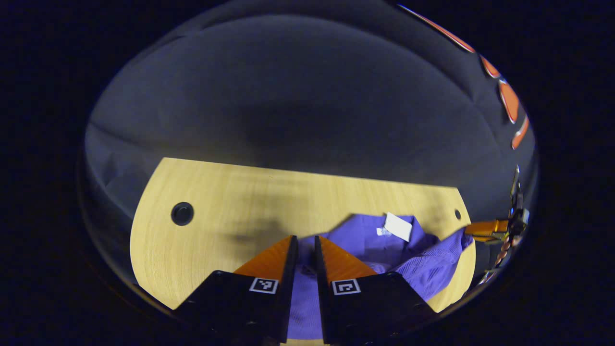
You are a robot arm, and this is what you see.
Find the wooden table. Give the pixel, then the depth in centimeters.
(x=216, y=230), 23 cm
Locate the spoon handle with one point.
Not in view
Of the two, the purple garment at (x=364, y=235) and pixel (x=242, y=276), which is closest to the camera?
Pixel (x=242, y=276)
